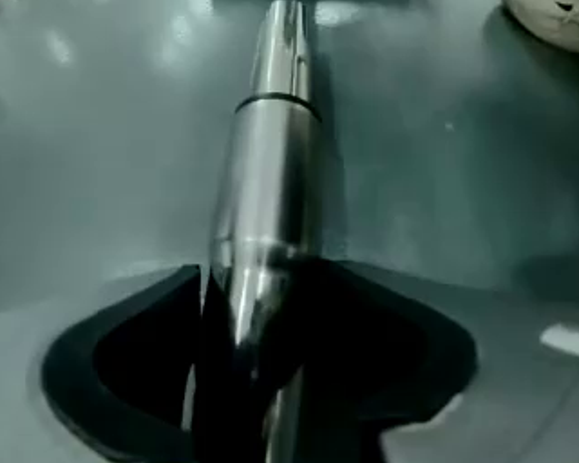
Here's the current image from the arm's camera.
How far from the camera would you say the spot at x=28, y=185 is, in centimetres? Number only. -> 14.6
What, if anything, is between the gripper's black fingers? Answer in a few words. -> a shiny silver cylindrical object
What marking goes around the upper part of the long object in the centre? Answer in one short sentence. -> A thin dark ring goes around it.
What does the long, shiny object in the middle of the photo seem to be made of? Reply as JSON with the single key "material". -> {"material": "metal"}
